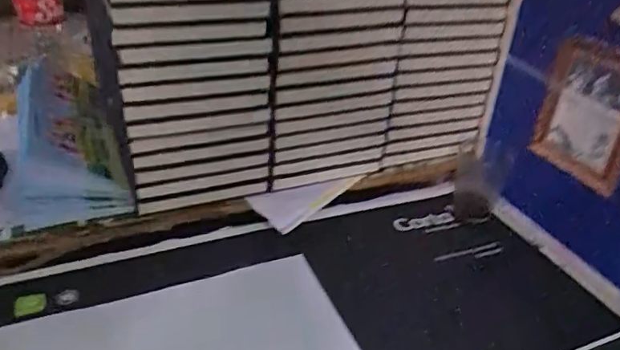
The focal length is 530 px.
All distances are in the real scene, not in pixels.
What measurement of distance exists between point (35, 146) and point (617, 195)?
65.8cm

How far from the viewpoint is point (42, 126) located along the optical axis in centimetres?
60.5

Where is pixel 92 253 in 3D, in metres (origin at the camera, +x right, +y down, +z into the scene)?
(-0.238, 0.086, 0.580)

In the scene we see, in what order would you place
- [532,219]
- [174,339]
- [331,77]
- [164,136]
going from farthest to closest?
[532,219]
[331,77]
[164,136]
[174,339]

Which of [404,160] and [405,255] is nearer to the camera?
[405,255]

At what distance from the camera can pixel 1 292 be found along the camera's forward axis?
0.522 metres

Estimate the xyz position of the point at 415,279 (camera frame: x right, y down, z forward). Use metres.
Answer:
(0.127, 0.127, 0.633)

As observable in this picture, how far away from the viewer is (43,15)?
32.88 inches

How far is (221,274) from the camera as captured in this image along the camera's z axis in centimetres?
56.1

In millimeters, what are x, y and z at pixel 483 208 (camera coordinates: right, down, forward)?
(240, 46, 725)

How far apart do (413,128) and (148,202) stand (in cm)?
36.6

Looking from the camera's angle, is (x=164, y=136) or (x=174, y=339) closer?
(x=174, y=339)

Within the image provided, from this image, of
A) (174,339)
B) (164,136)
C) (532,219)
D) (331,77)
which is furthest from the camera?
(532,219)

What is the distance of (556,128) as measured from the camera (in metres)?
0.658

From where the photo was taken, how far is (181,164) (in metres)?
0.590

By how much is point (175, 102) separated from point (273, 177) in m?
0.160

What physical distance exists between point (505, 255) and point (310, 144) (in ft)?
0.924

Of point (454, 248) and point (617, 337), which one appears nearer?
point (617, 337)

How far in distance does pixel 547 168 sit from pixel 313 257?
32.8cm

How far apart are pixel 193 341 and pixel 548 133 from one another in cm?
49.5

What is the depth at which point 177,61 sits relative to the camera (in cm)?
54.6

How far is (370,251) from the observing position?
0.660 meters

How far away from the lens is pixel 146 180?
0.583 metres
